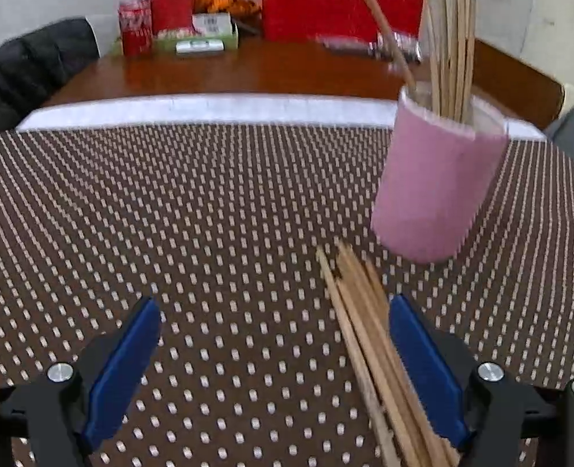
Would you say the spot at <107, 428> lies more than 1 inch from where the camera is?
yep
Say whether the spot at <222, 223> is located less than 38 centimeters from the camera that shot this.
yep
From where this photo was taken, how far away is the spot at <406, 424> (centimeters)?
Approximately 16.3 centimeters.
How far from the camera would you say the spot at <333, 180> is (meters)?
Somewhere near 0.322 meters.
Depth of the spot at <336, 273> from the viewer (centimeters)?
Its depth is about 23.9 centimeters.
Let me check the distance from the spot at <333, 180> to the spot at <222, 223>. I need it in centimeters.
That's roughly 11.4 centimeters.
